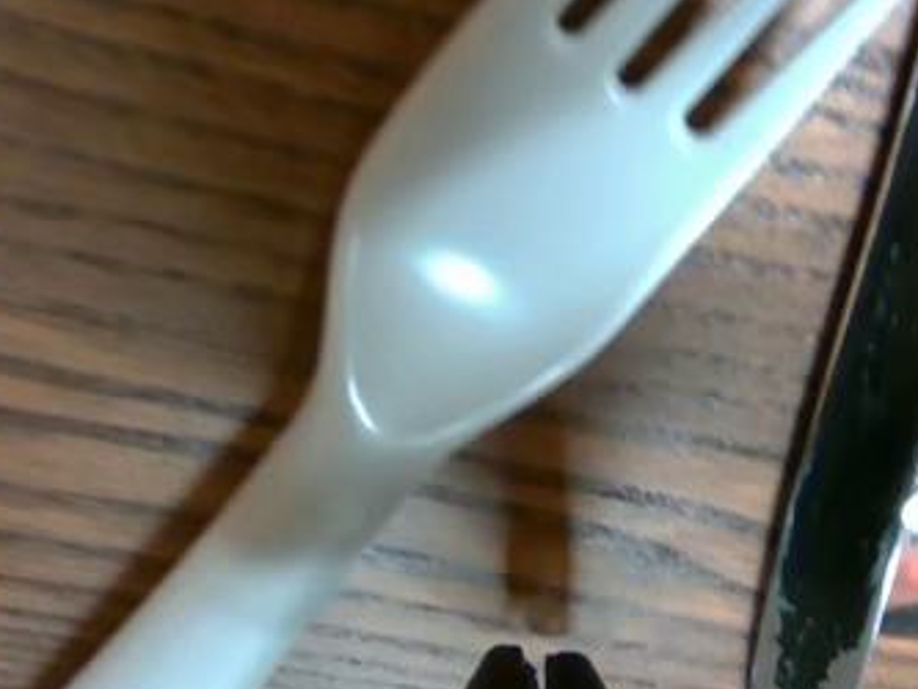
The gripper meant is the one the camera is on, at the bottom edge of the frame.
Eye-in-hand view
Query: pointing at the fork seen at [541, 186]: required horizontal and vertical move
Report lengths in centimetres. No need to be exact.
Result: 0 to the right / 5 up
